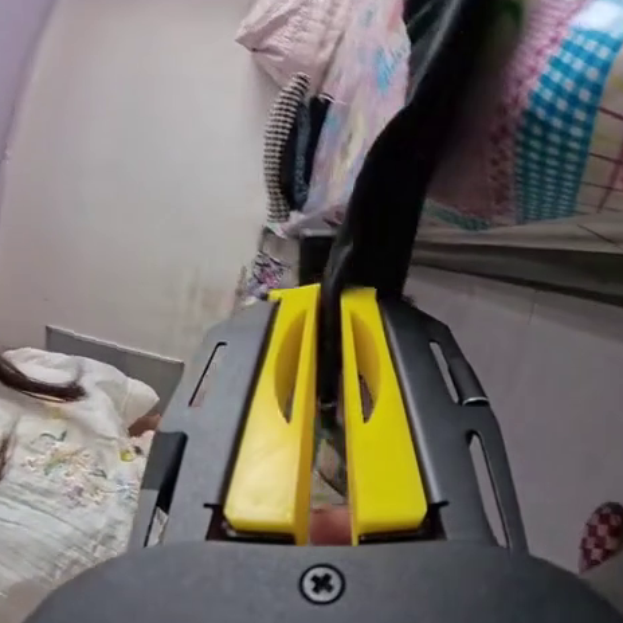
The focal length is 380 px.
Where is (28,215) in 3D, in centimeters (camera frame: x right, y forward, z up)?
(-231.0, 253.0, 75.7)

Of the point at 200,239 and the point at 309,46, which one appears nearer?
the point at 309,46

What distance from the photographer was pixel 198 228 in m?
2.67

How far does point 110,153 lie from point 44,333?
5.456 ft

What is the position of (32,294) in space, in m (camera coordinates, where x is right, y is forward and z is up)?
(-2.397, 2.752, 0.125)

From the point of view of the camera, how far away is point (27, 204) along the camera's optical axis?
2.50 metres

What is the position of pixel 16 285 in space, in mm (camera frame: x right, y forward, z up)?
(-2562, 2712, 204)

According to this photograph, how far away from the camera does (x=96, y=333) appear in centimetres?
289.1

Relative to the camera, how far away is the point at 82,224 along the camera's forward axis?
2601 mm

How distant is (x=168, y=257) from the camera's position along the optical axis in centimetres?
272.5

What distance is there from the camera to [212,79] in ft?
7.60

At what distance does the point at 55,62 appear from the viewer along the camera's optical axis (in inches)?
84.48

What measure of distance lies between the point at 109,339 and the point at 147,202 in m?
1.18

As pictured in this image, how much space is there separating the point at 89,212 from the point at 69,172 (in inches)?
14.34

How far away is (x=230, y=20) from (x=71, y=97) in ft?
4.36

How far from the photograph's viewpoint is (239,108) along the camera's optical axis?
238.9 cm

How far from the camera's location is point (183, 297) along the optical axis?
2829mm

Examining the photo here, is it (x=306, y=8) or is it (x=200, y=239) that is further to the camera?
(x=200, y=239)

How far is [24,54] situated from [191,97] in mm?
1467

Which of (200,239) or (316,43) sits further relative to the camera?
(200,239)

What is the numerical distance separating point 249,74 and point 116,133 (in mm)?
1070
